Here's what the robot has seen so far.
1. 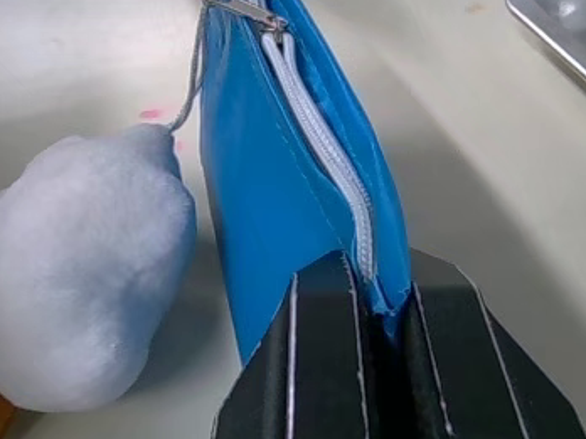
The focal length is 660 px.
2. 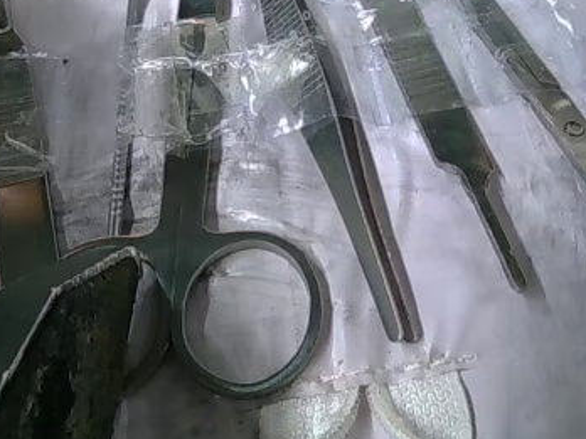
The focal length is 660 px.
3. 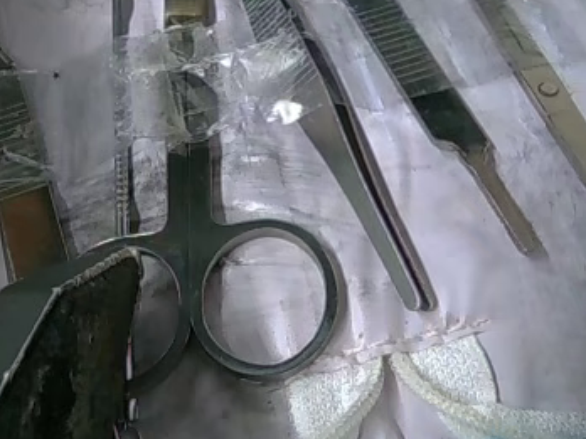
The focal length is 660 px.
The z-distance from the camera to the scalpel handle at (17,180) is 12.1 centimeters.
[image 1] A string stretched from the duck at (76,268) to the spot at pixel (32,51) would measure 23.8 centimeters.
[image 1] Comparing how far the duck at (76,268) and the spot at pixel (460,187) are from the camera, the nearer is the duck at (76,268).
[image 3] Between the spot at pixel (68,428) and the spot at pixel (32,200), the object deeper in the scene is the spot at pixel (32,200).
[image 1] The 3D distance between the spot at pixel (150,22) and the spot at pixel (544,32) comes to 20.4 centimeters.
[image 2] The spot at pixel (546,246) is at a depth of 10.4 centimeters.
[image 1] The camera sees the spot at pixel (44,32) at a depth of 36.9 centimeters.
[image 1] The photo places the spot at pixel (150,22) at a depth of 36.0 centimeters.
